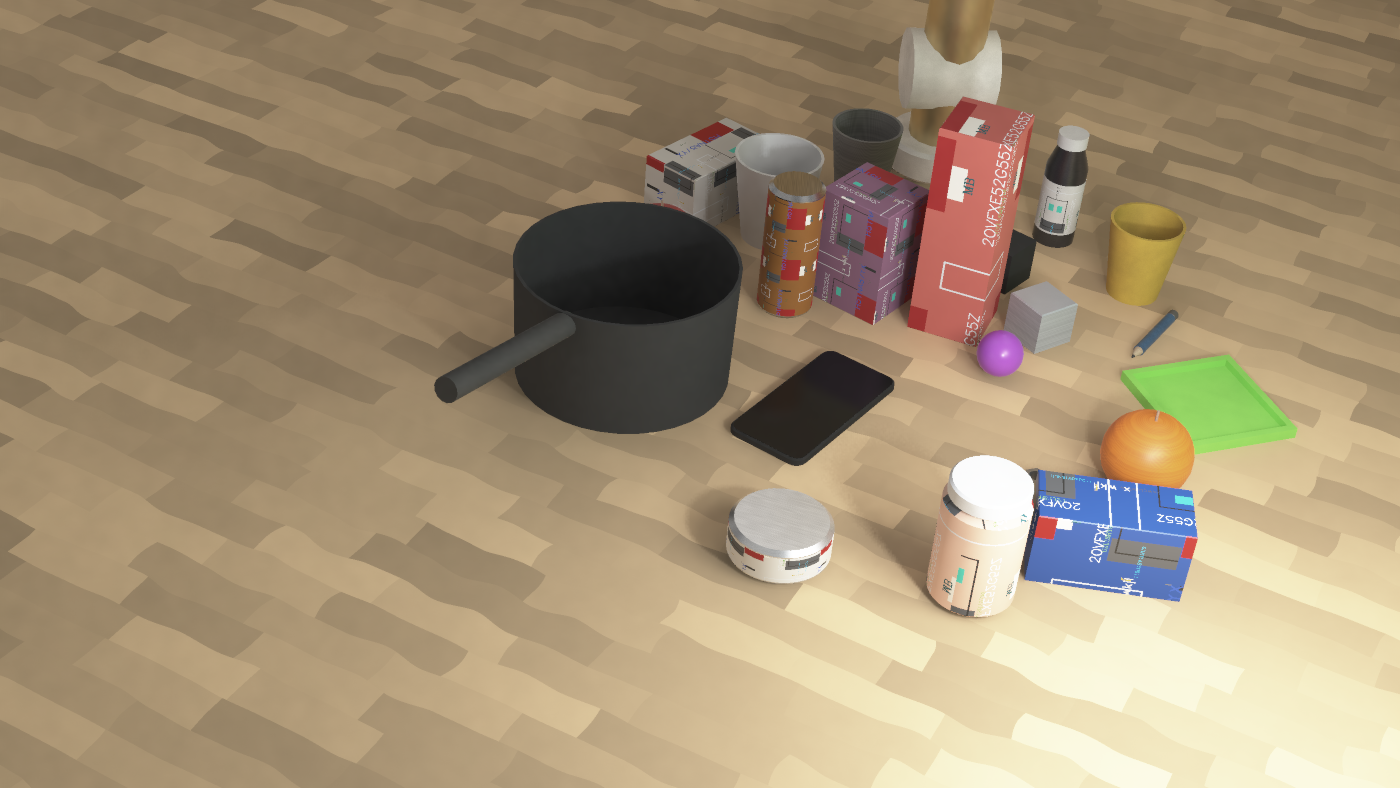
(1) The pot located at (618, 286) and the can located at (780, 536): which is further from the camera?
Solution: The pot
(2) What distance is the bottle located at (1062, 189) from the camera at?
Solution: 1.94 metres
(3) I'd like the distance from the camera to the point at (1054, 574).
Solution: 1.55 metres
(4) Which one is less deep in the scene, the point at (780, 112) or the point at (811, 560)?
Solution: The point at (811, 560)
